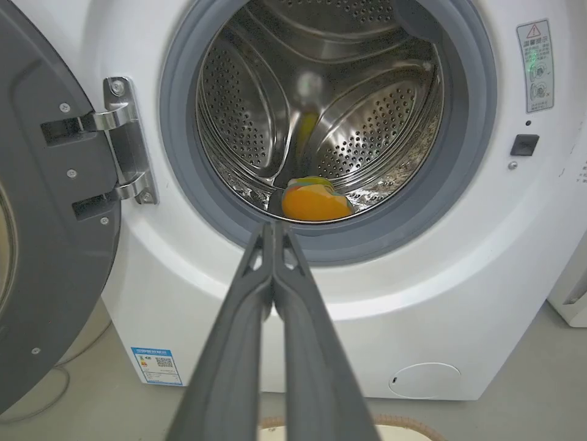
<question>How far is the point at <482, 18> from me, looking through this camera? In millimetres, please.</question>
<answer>Roughly 255 millimetres.</answer>
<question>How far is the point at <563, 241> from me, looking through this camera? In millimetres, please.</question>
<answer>Roughly 349 millimetres.</answer>
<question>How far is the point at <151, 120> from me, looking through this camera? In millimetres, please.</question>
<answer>Roughly 308 millimetres.</answer>
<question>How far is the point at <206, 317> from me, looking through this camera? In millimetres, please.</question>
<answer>Roughly 434 millimetres.</answer>
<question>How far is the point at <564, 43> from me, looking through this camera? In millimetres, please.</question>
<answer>Roughly 258 millimetres.</answer>
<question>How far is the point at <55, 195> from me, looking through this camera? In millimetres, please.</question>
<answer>Roughly 255 millimetres.</answer>
